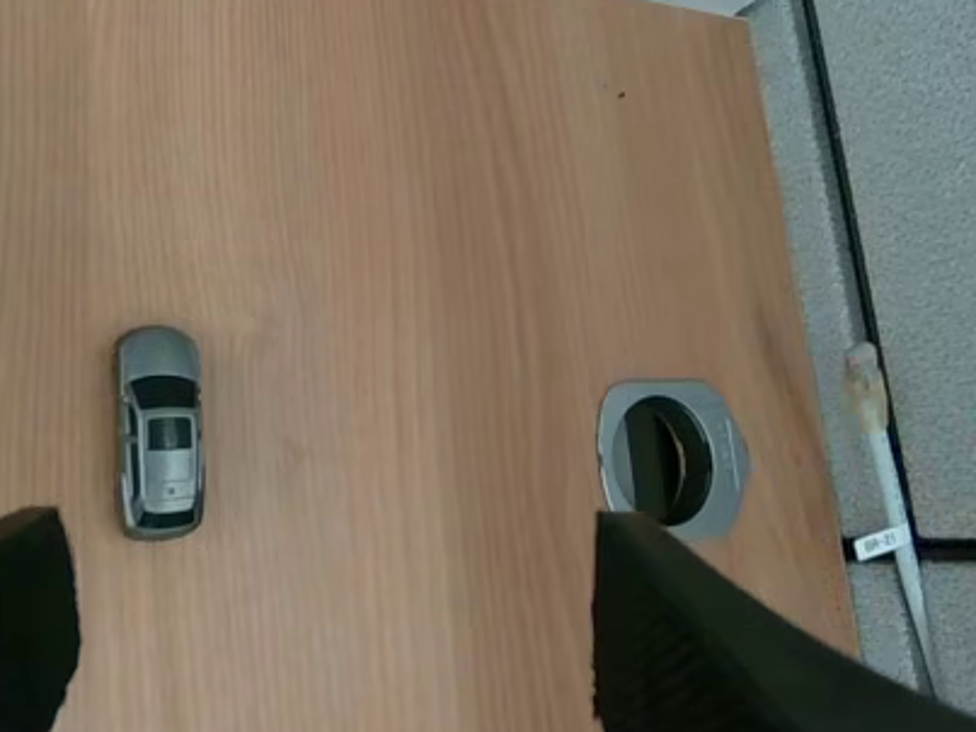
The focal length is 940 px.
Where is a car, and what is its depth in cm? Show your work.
Position in the image: (161, 471)
Edges: (158, 325), (163, 539)
Size in the image = sqrt((163 - 158)^2 + (539 - 325)^2) = 214 px
True size: about 6.9 cm
Distance from the camera = focal length * true size / size in the image = 940 * 6.9 / 214 = 30.3 cm
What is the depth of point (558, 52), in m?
0.440
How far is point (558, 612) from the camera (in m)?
0.371
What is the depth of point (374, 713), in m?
0.328
